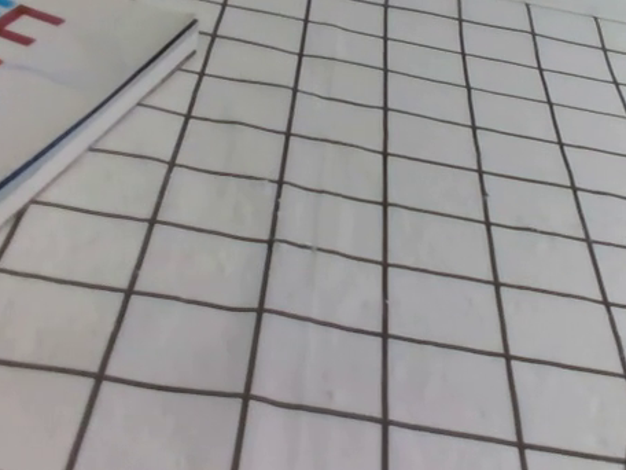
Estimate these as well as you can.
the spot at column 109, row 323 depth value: 0.303m
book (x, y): column 19, row 110
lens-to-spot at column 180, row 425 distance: 0.277m
